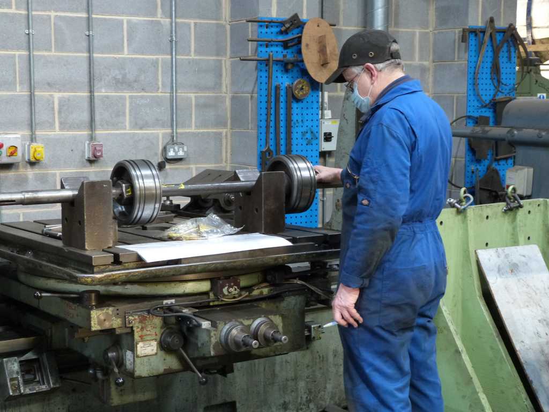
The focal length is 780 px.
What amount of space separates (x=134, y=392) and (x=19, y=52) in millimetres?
2113

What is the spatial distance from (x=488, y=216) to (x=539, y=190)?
1145mm

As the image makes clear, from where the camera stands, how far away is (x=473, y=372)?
2490 millimetres

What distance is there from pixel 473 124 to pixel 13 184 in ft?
8.64

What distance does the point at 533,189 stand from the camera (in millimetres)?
3736

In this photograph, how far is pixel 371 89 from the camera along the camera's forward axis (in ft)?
6.88

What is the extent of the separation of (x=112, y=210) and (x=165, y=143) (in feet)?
7.00

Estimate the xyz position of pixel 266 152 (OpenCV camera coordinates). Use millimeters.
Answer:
(-41, -282, 4078)

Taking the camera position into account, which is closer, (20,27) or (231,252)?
(231,252)

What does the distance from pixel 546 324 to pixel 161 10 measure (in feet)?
8.09

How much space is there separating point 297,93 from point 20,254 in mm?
2227

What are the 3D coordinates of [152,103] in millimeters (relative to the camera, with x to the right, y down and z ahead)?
(-636, -532, 4059)

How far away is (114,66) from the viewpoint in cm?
392

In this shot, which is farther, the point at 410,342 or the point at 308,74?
the point at 308,74

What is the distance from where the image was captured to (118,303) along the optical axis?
194 centimetres

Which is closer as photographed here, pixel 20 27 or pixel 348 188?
pixel 348 188

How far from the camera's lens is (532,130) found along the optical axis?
3.71 metres

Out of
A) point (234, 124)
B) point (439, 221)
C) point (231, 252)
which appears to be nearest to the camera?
point (231, 252)

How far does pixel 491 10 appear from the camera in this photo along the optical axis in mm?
4637

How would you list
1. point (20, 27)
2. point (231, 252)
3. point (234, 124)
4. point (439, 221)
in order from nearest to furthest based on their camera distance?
point (231, 252), point (439, 221), point (20, 27), point (234, 124)

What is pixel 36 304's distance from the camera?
2184mm

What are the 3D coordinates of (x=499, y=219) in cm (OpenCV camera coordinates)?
(79, 5, 274)

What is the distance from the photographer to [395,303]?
201 centimetres
